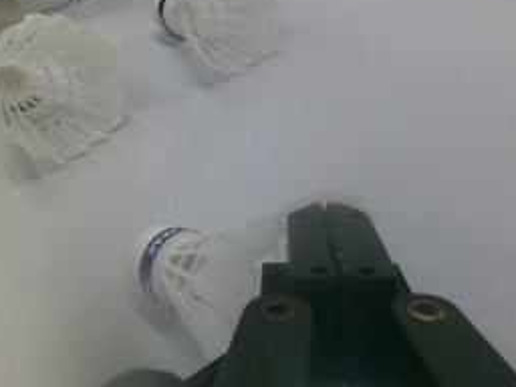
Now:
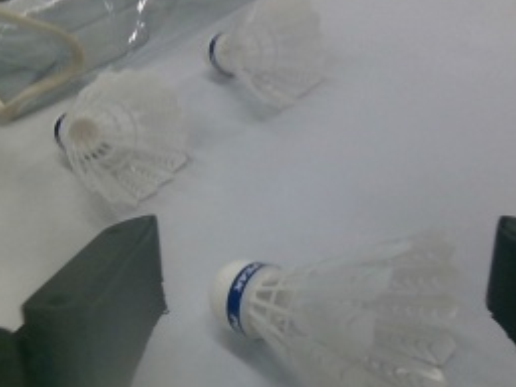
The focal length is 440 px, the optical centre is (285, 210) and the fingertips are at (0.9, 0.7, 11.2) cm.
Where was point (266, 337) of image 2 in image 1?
[174, 304]
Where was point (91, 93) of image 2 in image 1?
[18, 38]
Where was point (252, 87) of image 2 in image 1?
[201, 52]
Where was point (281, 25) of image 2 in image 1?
out of view
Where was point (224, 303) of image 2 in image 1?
[137, 267]
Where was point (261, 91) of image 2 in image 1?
[209, 57]
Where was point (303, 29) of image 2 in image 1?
out of view
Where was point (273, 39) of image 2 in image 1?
[226, 3]
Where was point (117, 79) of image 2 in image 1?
[49, 24]
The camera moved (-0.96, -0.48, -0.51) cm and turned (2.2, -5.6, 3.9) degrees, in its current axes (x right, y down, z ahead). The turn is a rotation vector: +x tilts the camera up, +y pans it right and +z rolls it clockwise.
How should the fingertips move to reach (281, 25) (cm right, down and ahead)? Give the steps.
In image 1: out of view, so can't triangulate
Estimated depth ≈ 25.7 cm
Right of the camera = (x - centre x) * depth / focal length = (281 - 285) * 25.7 / 440 = -0.2 cm
Down from the camera = (y - centre y) * depth / focal length = (25 - 210) * 25.7 / 440 = -10.8 cm
From the fingertips = (right, down, depth) - fingertips = (-0.2, -10.8, 25.7) - (0.9, 0.7, 11.2) = (-1.1, -11.5, 14.5) cm
Between the fingers? no
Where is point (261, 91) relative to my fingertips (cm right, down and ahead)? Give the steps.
In image 1: (209, 57)
Lens distortion: small
Without the rotation = (209, 57) rotated by (-2.2, 5.6, -3.9) degrees = (244, 81)
Shift in x = 244 - 261 = -17 px
Pixels from centre = 244 - 285 = -41 px
Depth = (focal length * move right - pixels from centre * move ahead) / shift = (440 * (-0.96) - (-41) * (-0.51)) / (-17) = (-422.4 - 20.91) / (-17) = -443.31 / (-17) = 26.1 cm
Right of the camera = (x - centre x) * depth / focal length = (261 - 285) * 26.1 / 440 = -1.4 cm
Down from the camera = (y - centre y) * depth / focal length = (91 - 210) * 26.1 / 440 = -7.1 cm
From the fingertips = (right, down, depth) - fingertips = (-1.4, -7.1, 26.1) - (0.9, 0.7, 11.2) = (-2.3, -7.8, 14.9) cm
Between the fingers? no
